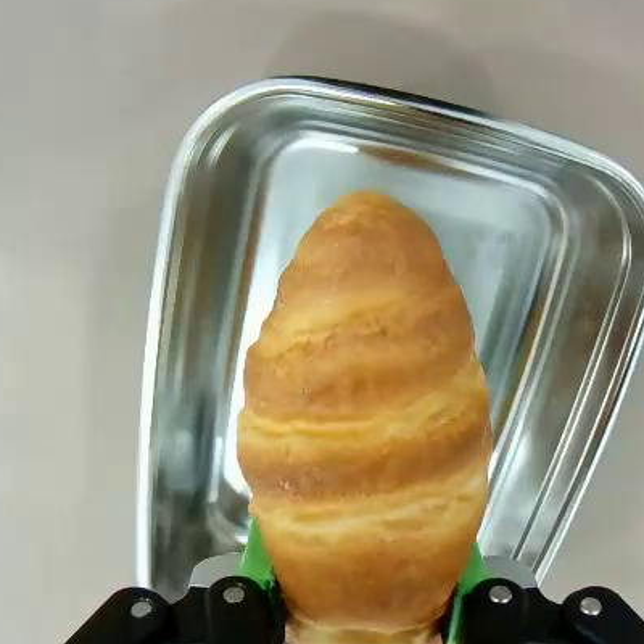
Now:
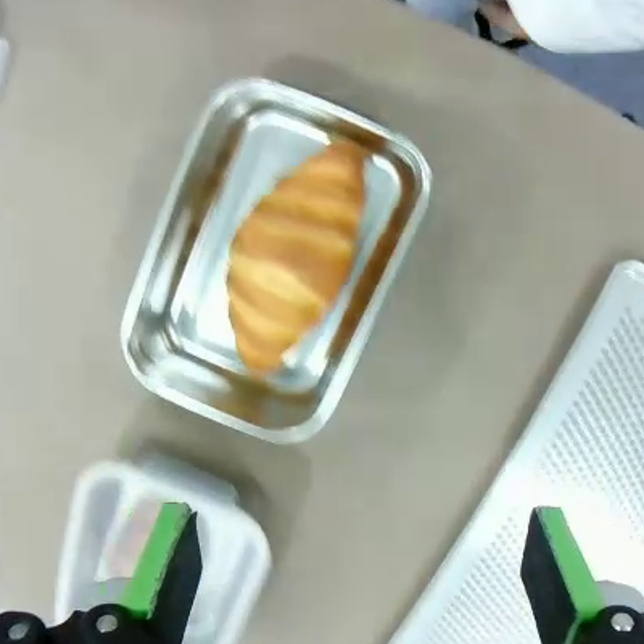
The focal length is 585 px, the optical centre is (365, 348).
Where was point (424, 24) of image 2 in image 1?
out of view
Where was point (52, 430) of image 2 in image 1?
hidden
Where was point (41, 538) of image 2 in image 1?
out of view
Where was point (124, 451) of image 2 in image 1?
out of view
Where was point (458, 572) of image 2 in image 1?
out of view
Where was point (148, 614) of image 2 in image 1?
on the gripper
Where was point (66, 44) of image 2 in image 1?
out of view
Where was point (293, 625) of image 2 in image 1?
out of view
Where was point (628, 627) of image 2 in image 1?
on the gripper
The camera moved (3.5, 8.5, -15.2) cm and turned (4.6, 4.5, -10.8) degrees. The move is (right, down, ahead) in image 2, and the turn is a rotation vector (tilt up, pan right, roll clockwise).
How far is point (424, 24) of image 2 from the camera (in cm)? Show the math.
Same point in image 1: out of view, so can't triangulate
Depth ~ 31.8 cm
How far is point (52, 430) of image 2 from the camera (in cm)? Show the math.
Same point in image 1: hidden, so can't triangulate
Depth ~ 39.5 cm
